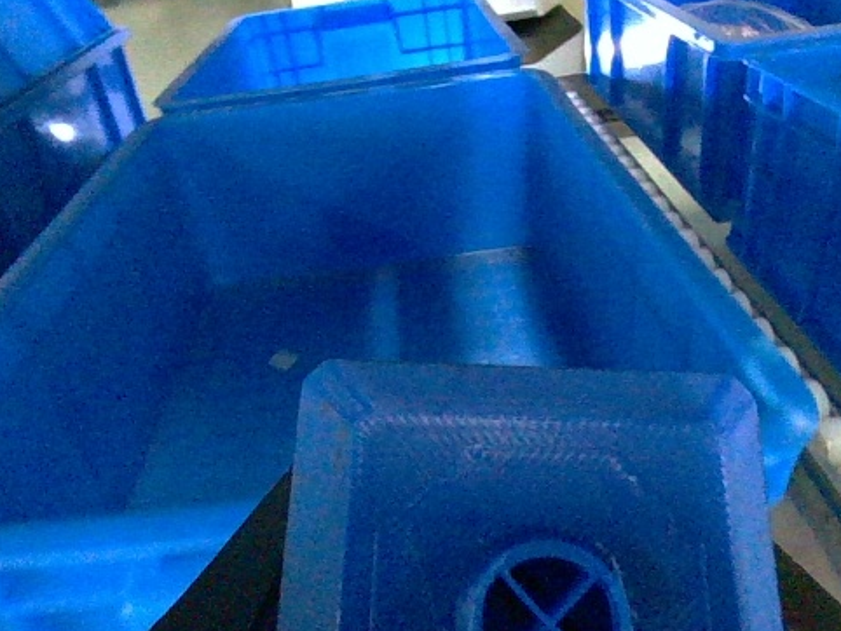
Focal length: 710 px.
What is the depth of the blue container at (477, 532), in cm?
6.5
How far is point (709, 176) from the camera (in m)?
0.632
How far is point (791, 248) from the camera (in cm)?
50.5
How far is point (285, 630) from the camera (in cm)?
6.3
